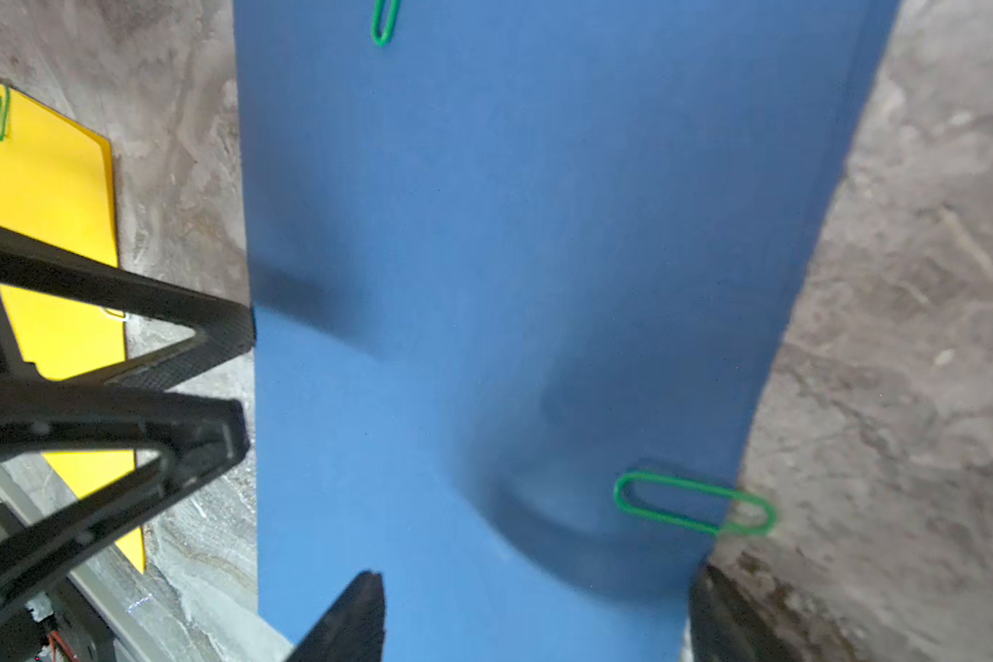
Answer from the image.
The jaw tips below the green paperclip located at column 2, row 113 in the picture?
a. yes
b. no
a.

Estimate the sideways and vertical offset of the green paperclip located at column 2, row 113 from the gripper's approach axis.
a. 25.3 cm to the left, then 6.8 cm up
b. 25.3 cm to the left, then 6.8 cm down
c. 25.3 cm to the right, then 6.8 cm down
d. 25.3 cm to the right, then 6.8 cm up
a.

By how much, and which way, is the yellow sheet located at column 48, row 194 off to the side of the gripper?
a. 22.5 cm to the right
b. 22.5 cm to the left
b.

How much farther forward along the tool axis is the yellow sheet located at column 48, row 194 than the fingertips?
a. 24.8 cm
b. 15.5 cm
b.

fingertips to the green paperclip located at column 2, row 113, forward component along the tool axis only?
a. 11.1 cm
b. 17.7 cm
b.

